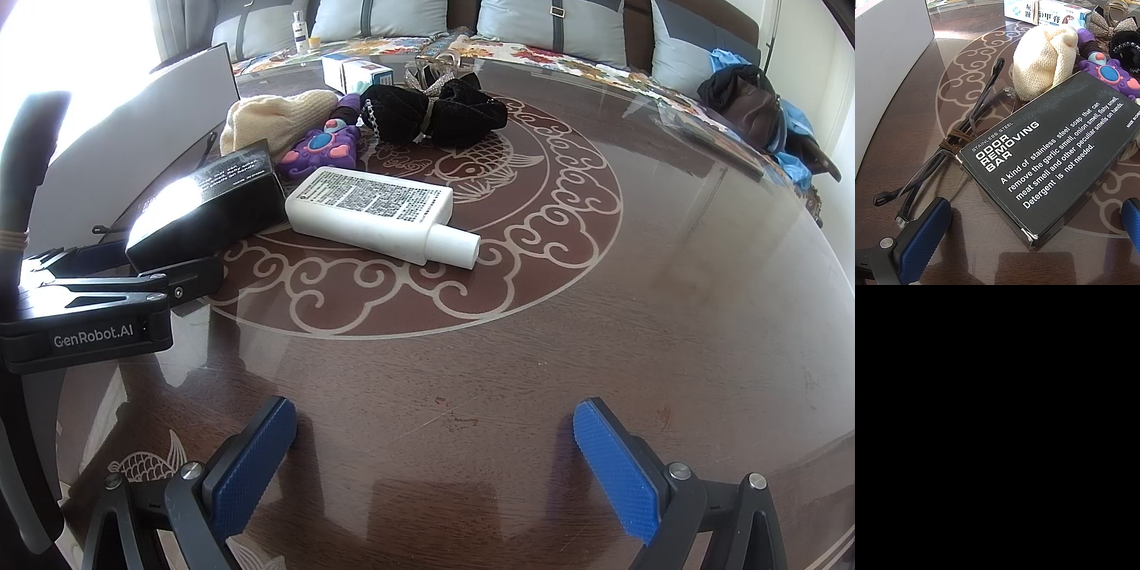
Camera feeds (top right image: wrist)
For the toothpaste box seen at (x=1040, y=9) and the purple toy seen at (x=1109, y=75), how much farther from the camera is the first?
8.8 centimeters
How far does the camera sit from the silver bow seen at (x=1106, y=24)?
20.5 centimeters
In this picture, how far from the camera is the cream knit hat seen at (x=1044, y=65)?
12.3 centimeters
Distance of the surface at (x=903, y=225) from the lens?
11.7 centimeters
How far are the purple toy seen at (x=1109, y=75) and the cream knit hat seen at (x=1044, y=65) from each other?
6.6 centimeters
So how far is the silver bow seen at (x=1106, y=24) from the toothpaste box seen at (x=1040, y=9)?
9.2 centimeters
